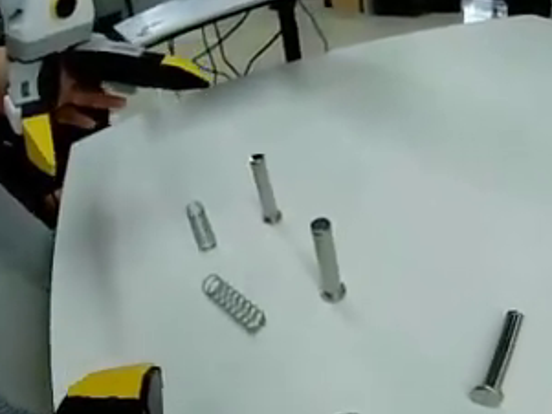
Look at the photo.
* **camera-to-surface at (x=496, y=112) distance:** 398 mm
* **the surface at (x=382, y=292) distance from viewpoint:** 237 mm
* **measured depth of the surface at (x=492, y=43):** 641 mm
* **the surface at (x=242, y=48) rearward offset from the surface at (x=149, y=189):** 3406 mm
